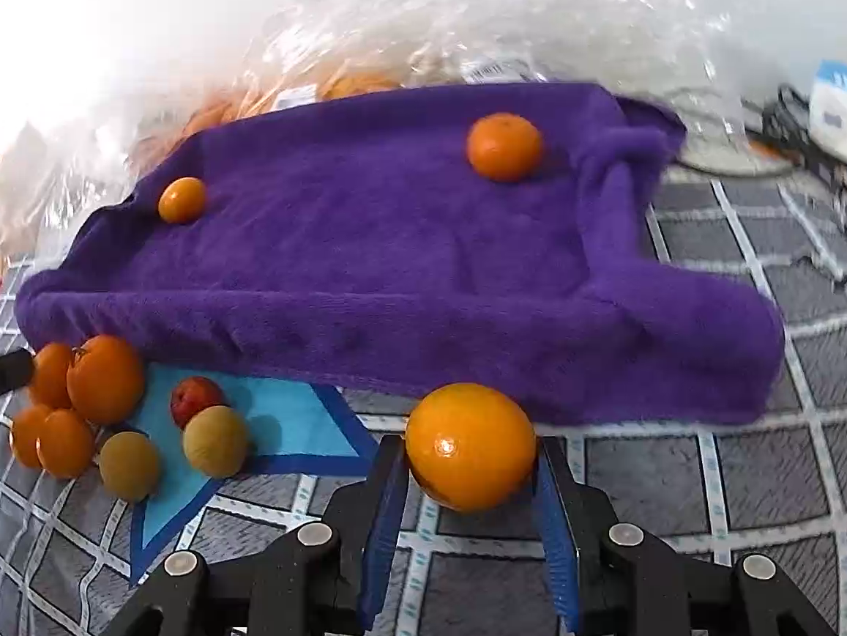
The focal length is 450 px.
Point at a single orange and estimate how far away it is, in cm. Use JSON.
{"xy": [471, 444], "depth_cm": 10.4}
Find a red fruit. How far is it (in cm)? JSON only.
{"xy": [195, 398], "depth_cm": 14.6}
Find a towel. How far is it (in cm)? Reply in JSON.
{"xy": [387, 275], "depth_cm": 19.1}
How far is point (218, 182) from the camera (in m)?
0.297
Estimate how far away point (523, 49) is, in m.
0.284
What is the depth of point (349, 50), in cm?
34.1
